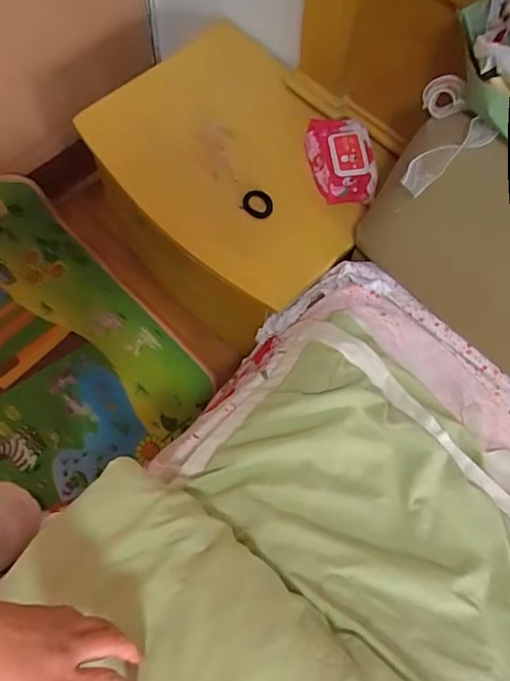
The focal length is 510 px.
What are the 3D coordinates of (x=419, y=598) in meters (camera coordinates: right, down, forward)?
(0.187, 0.294, 0.585)

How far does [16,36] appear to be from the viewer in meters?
1.08

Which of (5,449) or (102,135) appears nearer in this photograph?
(102,135)

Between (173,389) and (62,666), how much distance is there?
825mm

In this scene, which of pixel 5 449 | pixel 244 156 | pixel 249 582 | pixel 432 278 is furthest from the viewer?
pixel 5 449

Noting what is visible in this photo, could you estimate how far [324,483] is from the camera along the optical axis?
2.204 feet

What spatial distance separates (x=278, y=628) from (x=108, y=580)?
7.28 inches

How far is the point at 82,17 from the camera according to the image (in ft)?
3.28

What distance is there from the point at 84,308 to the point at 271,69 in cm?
68.5

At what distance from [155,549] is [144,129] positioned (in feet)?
2.41

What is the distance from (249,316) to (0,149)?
0.88 m

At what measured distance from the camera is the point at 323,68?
964 mm

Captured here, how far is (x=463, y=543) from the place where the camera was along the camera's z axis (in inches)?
26.35

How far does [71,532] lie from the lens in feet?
1.90

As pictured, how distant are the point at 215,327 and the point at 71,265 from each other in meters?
0.40

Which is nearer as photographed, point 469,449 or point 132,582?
point 132,582

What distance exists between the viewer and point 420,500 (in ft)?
2.24

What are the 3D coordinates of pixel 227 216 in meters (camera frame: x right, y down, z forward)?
(-0.050, -0.225, 0.935)

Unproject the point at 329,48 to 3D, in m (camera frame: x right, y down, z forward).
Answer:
(0.136, -0.533, 0.940)

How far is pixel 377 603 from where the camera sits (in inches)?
22.30

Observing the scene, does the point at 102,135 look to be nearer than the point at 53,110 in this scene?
Yes

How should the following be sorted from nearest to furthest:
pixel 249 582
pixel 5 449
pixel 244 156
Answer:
pixel 249 582 → pixel 244 156 → pixel 5 449

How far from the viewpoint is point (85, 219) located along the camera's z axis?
1.37m
